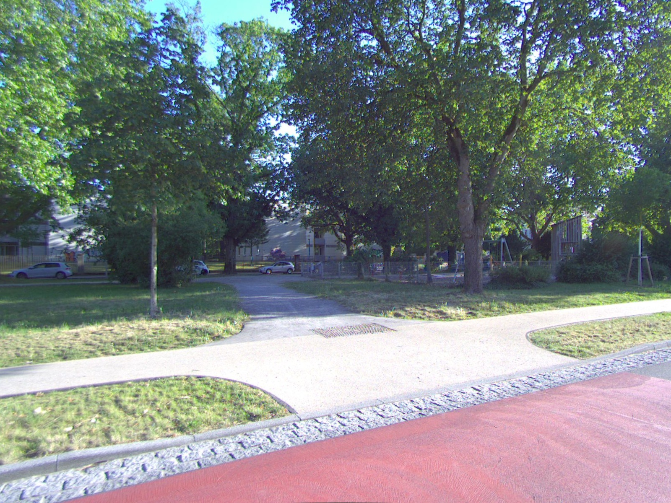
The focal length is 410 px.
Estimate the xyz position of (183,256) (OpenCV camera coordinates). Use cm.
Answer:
(-739, 23, 2033)

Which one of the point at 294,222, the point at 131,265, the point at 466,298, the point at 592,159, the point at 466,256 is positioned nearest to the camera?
the point at 466,298

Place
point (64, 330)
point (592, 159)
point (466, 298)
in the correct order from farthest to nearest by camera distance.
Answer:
point (592, 159) → point (466, 298) → point (64, 330)

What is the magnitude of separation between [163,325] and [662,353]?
8888mm

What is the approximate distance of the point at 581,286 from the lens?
51.7 ft

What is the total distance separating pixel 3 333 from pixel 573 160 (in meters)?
17.2

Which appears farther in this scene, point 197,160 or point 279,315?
point 279,315

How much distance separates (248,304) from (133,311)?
2751 mm

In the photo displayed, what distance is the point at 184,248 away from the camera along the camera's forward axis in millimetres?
18142

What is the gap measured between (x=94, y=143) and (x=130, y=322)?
11.0 ft

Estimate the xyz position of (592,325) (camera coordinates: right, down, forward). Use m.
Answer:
(5.68, 1.58, 8.98)

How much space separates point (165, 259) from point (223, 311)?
1094cm

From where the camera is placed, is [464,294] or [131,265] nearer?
[464,294]

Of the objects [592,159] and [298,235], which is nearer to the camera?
[592,159]

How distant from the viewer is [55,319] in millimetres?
8765

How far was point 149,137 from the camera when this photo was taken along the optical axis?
24.0 ft

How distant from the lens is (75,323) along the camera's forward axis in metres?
8.34

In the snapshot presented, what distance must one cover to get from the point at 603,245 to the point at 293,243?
167 feet

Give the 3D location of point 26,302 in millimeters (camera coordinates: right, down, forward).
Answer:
(-8923, 1423, 12127)

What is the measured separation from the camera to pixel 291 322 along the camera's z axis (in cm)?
887

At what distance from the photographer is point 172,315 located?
8988 millimetres

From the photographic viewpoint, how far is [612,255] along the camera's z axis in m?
19.7

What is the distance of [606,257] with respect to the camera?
769 inches
